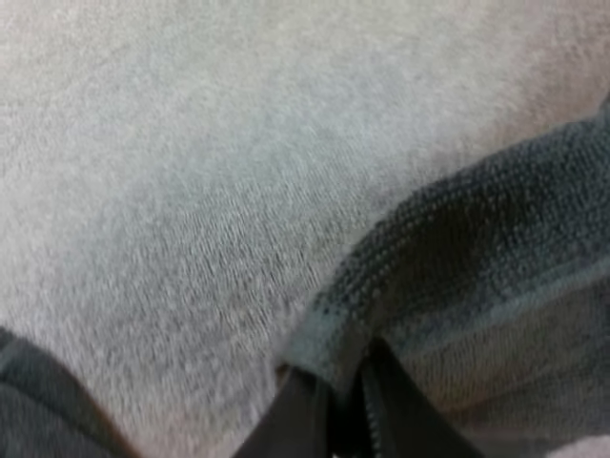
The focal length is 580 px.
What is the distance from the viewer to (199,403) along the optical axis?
12.65 inches

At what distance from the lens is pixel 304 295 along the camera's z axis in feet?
1.059

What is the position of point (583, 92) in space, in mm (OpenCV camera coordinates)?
(146, -81, 321)

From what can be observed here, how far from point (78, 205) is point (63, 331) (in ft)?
0.242

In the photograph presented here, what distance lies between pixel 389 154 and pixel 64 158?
7.62 inches

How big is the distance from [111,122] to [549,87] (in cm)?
25.3

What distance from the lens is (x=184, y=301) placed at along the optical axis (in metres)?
0.331

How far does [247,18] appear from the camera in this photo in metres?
0.351

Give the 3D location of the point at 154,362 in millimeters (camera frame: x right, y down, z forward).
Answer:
(-91, 69, 328)

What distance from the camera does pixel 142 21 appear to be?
0.358 meters

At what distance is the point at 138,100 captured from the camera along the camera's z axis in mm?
351

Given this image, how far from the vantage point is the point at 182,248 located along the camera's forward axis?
1.100ft

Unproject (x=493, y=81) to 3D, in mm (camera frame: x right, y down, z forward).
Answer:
(99, -88, 328)

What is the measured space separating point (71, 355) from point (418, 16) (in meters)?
0.278

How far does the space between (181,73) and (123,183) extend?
7.4cm

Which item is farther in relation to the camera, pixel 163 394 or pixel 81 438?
pixel 163 394

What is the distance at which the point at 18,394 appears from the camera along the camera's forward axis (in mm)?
296

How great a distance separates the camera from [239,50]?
348 mm

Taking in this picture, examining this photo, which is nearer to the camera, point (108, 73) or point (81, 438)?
point (81, 438)

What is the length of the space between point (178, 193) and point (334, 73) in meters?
0.114
